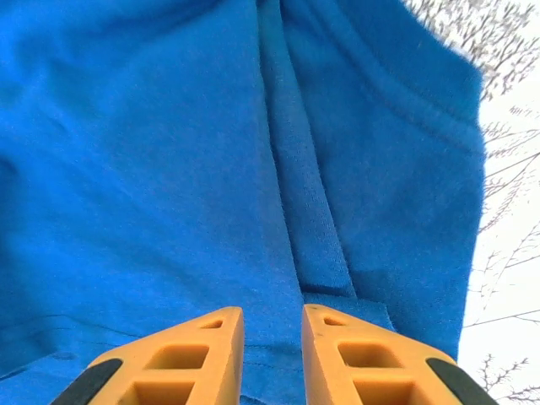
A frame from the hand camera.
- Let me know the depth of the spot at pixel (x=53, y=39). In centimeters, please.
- Maybe 12.7 cm.
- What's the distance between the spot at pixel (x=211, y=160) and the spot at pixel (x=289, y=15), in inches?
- My estimate is 2.3 in.
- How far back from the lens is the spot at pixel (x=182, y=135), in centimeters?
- 12.5 cm.
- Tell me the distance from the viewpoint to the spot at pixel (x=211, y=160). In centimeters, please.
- Estimated at 12.6 cm.
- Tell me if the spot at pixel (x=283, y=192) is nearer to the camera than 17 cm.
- Yes.
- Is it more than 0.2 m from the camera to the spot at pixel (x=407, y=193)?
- No.
